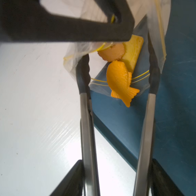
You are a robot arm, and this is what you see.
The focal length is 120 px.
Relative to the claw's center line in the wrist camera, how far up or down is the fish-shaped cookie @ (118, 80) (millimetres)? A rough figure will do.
Move 39 mm up.
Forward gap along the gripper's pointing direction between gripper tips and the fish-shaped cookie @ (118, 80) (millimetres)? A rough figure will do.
Approximately 95 mm.
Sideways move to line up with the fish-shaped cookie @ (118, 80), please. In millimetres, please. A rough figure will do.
For the fish-shaped cookie @ (118, 80): 5 mm right.
